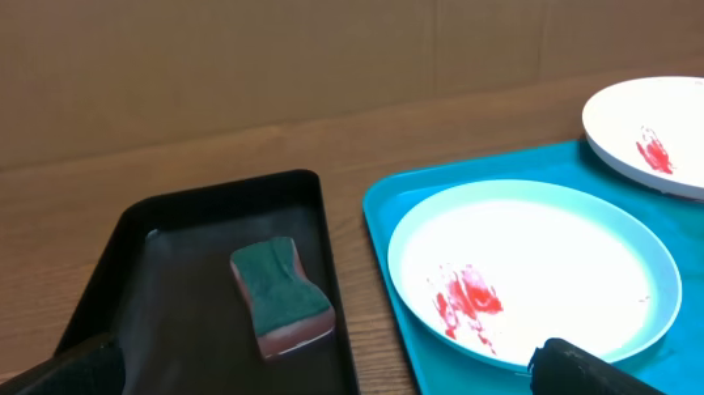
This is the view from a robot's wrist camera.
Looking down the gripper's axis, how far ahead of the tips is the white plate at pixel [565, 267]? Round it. The white plate at pixel [565, 267]: 19 cm.
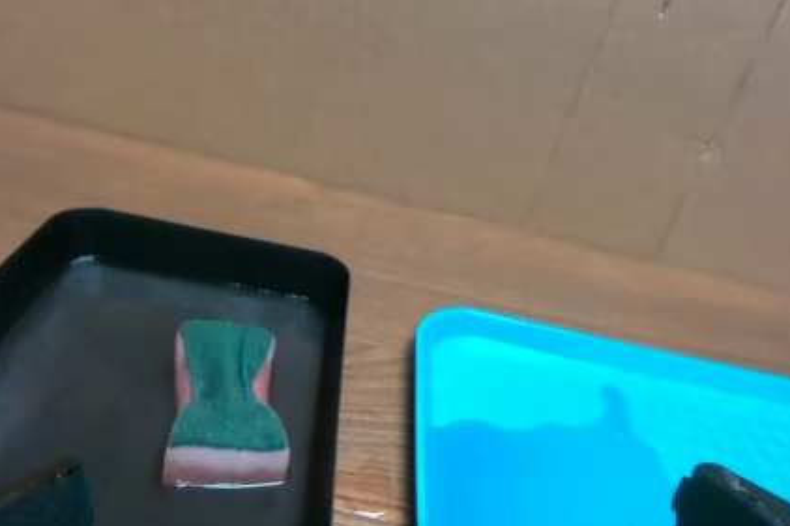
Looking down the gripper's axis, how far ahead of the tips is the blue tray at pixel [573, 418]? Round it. The blue tray at pixel [573, 418]: 24 cm.
